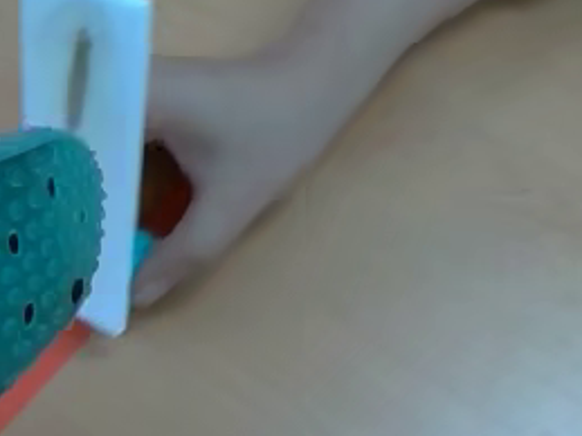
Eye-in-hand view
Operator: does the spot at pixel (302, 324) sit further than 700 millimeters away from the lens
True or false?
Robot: false
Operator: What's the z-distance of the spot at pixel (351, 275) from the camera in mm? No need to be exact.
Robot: around 402 millimeters
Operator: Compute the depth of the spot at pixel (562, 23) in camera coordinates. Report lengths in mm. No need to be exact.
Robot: around 492 millimeters
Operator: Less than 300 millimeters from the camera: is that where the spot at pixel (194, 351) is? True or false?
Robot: false
